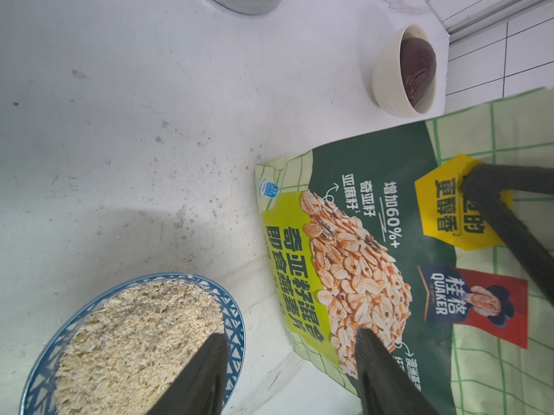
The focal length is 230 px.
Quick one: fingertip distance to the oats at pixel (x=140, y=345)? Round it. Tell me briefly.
Close to 0.10 metres.
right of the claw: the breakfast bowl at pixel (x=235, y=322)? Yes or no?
No.
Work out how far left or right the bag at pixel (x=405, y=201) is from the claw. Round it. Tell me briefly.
About 0.06 metres to the right.
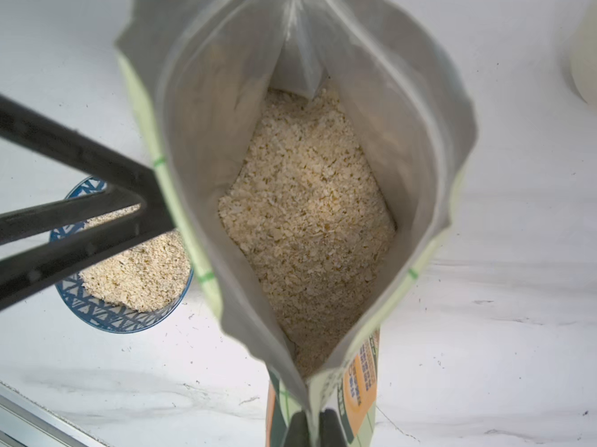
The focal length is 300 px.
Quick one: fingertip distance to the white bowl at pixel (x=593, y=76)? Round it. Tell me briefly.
Close to 0.31 metres.
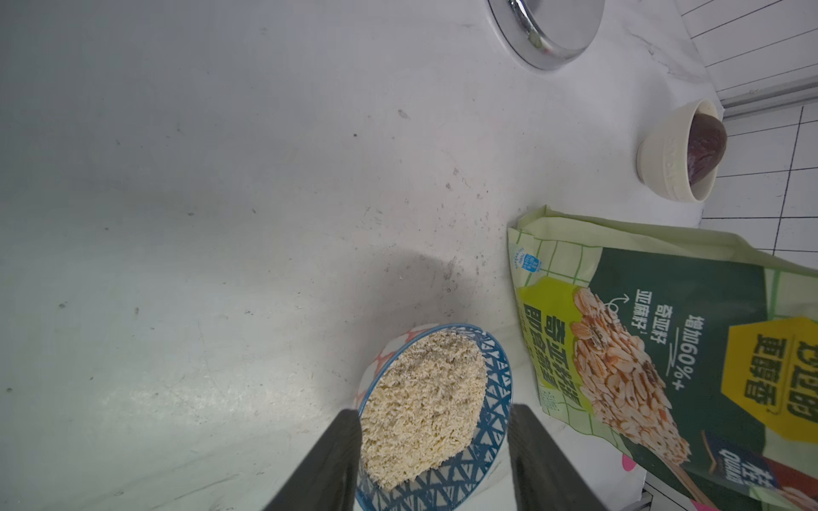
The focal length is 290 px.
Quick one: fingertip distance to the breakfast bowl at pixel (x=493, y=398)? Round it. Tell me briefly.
Close to 0.14 metres.
